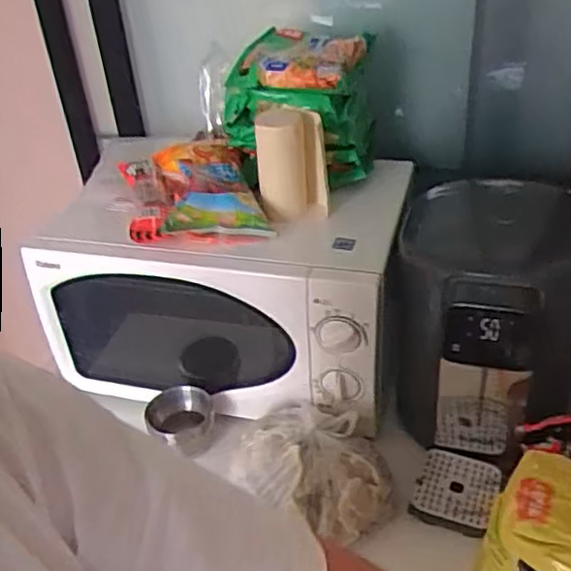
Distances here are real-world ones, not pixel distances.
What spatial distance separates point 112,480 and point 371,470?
0.52 meters

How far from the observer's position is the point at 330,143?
85.7 centimetres

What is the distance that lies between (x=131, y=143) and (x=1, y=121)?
43.4cm

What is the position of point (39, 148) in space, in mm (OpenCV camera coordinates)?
(-504, -280, 1338)

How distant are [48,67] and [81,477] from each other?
118.1 cm

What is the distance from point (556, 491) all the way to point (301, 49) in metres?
0.61

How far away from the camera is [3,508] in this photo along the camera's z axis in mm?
222

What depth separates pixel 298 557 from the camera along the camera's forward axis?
1.009 ft

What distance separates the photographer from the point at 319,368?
790 millimetres

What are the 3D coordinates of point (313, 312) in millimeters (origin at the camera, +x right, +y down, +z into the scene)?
(32, 31, 743)

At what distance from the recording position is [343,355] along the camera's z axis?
2.529 feet

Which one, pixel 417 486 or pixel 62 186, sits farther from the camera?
pixel 62 186

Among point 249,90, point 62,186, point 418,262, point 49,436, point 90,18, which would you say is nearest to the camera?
point 49,436

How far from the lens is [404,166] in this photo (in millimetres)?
923

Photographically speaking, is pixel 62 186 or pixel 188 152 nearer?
pixel 188 152

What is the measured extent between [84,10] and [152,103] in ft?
0.62

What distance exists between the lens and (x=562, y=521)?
56.0 centimetres

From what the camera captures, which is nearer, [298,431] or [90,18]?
[298,431]

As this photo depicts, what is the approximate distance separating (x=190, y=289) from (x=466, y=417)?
0.40 m

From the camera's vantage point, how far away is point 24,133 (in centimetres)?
134.0

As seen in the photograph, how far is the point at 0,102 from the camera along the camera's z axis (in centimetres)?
132.9

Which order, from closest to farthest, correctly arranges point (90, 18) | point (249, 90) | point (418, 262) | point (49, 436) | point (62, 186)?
point (49, 436) → point (418, 262) → point (249, 90) → point (90, 18) → point (62, 186)

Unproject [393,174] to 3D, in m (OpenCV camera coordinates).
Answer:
(0.151, -0.156, 0.910)
